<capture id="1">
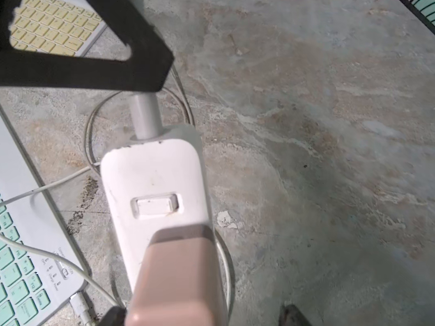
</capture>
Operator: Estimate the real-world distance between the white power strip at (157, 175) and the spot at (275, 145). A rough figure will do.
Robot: It comes to 20 cm.
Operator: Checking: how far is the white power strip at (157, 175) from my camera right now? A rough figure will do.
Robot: About 10 cm.
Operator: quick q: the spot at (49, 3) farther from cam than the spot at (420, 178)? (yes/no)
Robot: Yes.
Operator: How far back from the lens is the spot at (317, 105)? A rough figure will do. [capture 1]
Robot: About 30 cm.
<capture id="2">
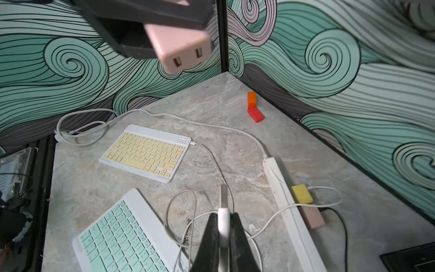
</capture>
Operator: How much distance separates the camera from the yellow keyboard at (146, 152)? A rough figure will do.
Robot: 47 cm from the camera.
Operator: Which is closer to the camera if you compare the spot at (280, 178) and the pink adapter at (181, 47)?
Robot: That would be the pink adapter at (181, 47).
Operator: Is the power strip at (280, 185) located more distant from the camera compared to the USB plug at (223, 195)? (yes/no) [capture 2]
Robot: Yes.
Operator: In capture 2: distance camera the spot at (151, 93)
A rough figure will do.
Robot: The depth is 67 cm.
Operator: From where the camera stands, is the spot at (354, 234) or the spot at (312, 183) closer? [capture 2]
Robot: The spot at (354, 234) is closest.
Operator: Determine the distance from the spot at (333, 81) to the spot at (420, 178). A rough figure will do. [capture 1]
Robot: It comes to 12 cm.
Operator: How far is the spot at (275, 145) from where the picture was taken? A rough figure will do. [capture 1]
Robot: Looks like 29 cm.
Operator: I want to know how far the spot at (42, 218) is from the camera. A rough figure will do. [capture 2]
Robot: It's 37 cm away.
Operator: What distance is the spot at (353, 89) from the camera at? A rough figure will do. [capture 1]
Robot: I'd estimate 31 cm.
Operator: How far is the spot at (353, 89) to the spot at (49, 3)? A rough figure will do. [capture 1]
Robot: Straight line: 41 cm.
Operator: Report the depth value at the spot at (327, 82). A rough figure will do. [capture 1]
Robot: 31 cm or so.
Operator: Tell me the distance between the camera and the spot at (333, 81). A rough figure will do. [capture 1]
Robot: I'd say 31 cm.
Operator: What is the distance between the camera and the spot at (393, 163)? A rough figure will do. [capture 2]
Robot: Roughly 36 cm.
